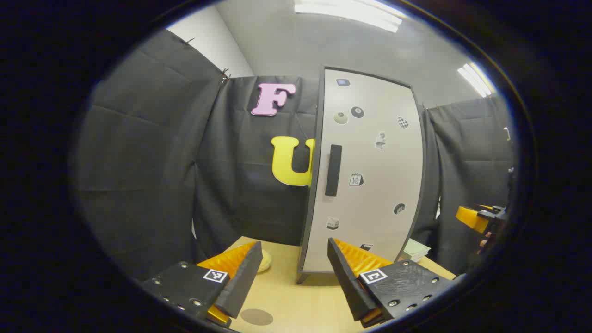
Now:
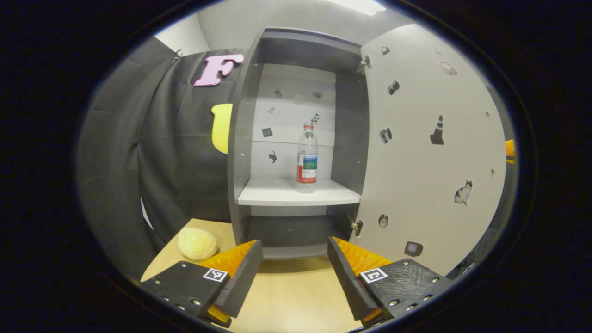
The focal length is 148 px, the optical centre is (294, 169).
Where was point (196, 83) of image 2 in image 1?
[253, 111]
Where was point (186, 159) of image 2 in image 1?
[245, 184]
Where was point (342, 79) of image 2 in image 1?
hidden
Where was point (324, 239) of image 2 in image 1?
hidden
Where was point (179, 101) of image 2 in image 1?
[239, 131]
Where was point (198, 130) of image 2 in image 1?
[258, 159]
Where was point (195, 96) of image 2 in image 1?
[254, 125]
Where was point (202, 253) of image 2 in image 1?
hidden
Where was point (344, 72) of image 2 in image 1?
hidden
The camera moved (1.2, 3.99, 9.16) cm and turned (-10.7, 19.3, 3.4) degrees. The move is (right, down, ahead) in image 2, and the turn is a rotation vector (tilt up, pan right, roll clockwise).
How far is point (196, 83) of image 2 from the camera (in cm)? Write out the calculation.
Same point in image 1: (253, 111)
Lens distortion: too large to triangulate
Depth ≈ 62.4 cm
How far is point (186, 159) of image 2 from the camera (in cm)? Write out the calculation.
Same point in image 1: (245, 184)
Lens distortion: too large to triangulate
Depth ≈ 67.4 cm
